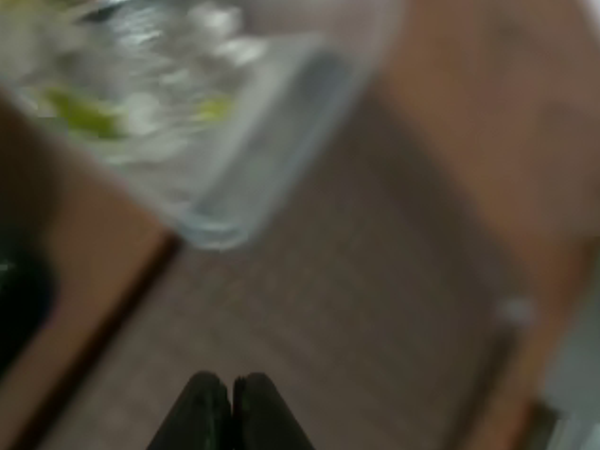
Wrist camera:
**What's the camera depth reading for the spot at (93, 246) (millimetres)? Tell me briefly.**
The camera is separated from the spot at (93, 246) by 289 mm.

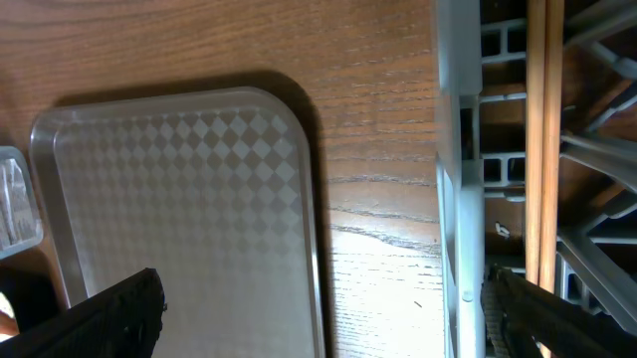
**What's the camera depth reading for the chopsticks at (547, 138) (millimetres)? Tell me briefly.**
The camera is separated from the chopsticks at (547, 138) by 153 mm.

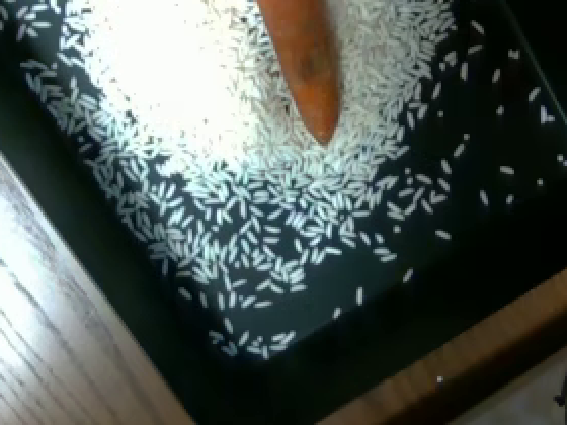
**What's the camera depth reading for the black tray at (432, 304) (millimetres)? Tell me briefly.**
The camera is separated from the black tray at (432, 304) by 257 mm.

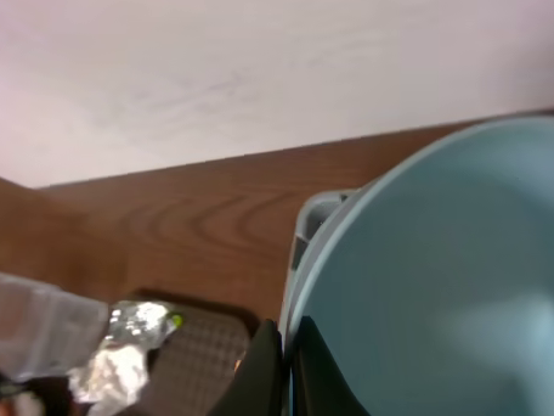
**What's the camera depth reading for the plain white wall at (137, 63) (millimetres)? Tell me briefly.**
The camera is separated from the plain white wall at (137, 63) by 411 mm.

